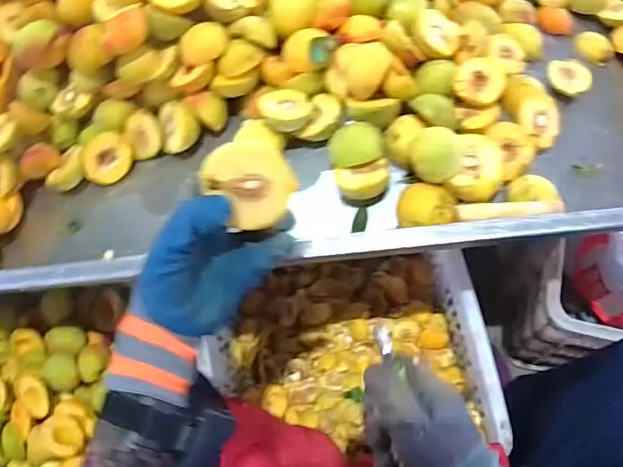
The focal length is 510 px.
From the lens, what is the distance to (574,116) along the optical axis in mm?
593

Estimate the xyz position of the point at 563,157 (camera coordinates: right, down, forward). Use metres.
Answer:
(0.302, -0.095, 0.561)

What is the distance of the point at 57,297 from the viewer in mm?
729

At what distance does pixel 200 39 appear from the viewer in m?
0.562

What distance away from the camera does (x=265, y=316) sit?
799mm

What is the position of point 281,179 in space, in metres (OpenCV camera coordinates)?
(-0.022, -0.039, 0.371)

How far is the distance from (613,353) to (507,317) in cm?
43.4

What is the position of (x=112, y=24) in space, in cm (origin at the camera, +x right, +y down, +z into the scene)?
(-22.6, -23.7, 51.5)

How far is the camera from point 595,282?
2.508 ft

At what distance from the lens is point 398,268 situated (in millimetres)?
805

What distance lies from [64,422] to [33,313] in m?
0.211

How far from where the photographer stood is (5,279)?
0.531 meters

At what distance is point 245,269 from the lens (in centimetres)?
39.3

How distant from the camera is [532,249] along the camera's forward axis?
0.650 meters
